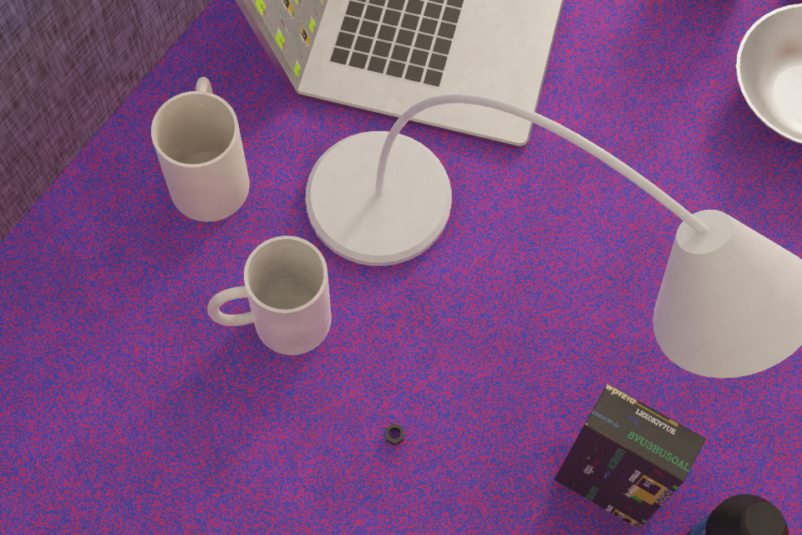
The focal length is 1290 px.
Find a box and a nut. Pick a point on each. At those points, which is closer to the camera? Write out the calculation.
Box: pixel (629, 457), depth ≈ 96.7 cm
Nut: pixel (394, 428), depth ≈ 113.1 cm
Comparison: 96.7 < 113.1
Closer to the camera: box
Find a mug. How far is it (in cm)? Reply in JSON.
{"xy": [282, 287], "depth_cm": 118.3}
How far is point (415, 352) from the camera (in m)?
1.165
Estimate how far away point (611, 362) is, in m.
1.165
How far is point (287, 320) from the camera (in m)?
1.080
